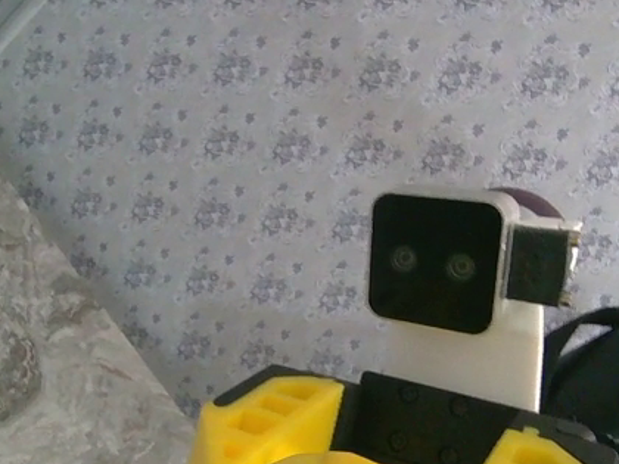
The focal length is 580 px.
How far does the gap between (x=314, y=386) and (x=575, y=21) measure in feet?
1.900

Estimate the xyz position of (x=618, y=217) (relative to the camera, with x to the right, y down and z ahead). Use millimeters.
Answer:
(330, -16, 613)

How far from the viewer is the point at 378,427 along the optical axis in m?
0.178

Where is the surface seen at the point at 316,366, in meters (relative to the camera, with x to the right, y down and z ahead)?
(0.008, 0.166, 0.709)

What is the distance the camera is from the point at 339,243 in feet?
2.254

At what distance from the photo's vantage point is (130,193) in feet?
2.437

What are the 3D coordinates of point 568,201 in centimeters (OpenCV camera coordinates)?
(27.9, -3.3, 62.4)

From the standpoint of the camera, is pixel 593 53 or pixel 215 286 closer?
pixel 593 53

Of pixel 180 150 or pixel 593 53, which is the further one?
pixel 180 150

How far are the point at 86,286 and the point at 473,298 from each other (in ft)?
2.014

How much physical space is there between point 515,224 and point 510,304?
24mm

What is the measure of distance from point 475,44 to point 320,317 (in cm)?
35.3

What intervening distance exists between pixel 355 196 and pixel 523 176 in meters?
0.186

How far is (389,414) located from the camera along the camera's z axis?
0.582 feet

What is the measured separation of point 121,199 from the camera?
74.6 cm

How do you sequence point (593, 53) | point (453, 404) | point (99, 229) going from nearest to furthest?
point (453, 404) < point (593, 53) < point (99, 229)

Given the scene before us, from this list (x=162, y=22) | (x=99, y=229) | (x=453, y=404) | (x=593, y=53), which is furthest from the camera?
(x=99, y=229)

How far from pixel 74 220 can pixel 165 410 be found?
282mm

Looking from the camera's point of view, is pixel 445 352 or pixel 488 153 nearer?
pixel 445 352

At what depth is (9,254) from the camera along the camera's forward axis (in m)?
0.627

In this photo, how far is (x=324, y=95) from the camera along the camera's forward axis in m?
0.673

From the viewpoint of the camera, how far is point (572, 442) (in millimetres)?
141

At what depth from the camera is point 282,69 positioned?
26.81 inches
